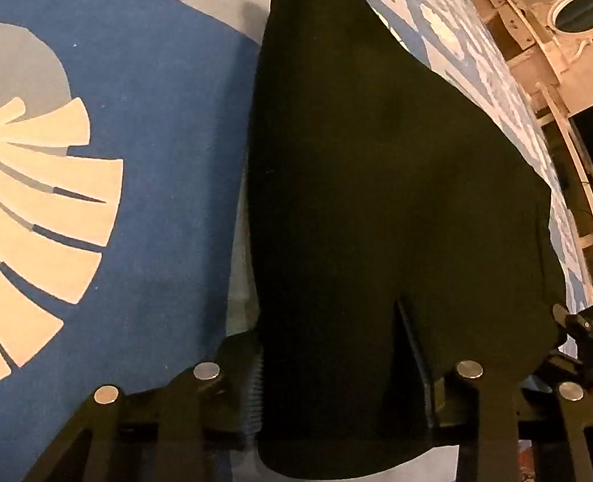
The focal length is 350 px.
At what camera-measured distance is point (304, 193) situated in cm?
12.0

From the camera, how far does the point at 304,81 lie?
13.6 cm

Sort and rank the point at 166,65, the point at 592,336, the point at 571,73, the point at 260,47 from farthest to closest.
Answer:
the point at 571,73, the point at 592,336, the point at 260,47, the point at 166,65

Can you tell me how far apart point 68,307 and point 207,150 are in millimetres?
76

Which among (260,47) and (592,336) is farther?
(592,336)

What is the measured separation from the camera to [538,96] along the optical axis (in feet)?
5.653

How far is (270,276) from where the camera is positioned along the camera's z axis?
11.3cm

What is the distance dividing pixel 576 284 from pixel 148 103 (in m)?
0.798

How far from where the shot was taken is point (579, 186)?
1.464 meters

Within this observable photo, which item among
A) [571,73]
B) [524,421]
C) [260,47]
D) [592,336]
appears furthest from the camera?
[571,73]

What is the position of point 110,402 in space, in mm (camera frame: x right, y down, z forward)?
(-47, 40, 70)

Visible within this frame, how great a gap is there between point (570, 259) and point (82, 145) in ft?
2.647

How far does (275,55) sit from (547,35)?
2.902m

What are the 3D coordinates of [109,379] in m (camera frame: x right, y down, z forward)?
(-0.053, 0.039, 0.081)

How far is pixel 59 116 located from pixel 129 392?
89 mm

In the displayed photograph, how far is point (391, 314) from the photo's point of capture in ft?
0.364

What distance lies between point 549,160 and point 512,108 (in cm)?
28.2

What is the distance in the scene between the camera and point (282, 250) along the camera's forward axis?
0.378 ft

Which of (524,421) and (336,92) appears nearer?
(524,421)

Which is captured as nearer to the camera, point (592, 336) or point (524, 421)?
point (524, 421)

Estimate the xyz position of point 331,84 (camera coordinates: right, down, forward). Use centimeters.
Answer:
(1.4, -6.9, 14.1)

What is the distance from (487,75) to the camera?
22.64 inches

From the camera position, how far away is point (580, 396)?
56 mm
